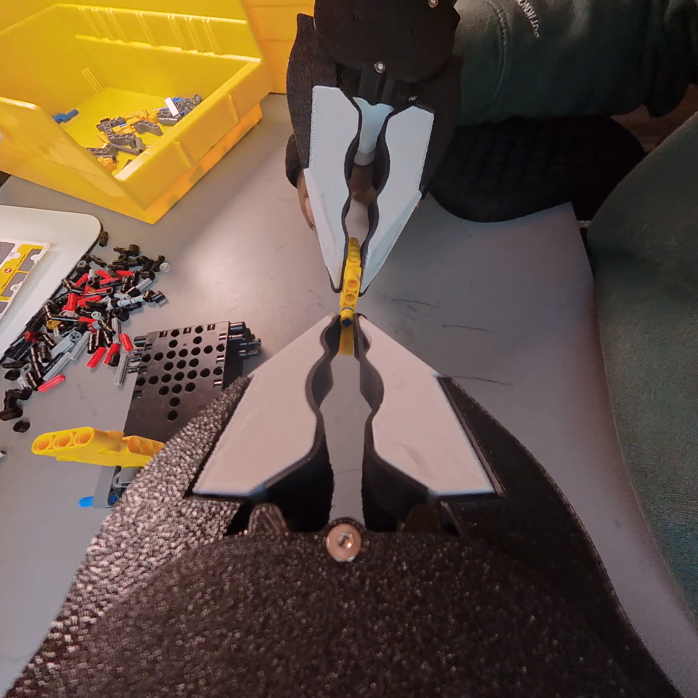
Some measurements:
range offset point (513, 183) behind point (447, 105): 8 centimetres.
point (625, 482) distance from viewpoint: 16 centimetres.
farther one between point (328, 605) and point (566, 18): Point (566, 18).
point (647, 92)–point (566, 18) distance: 10 centimetres.
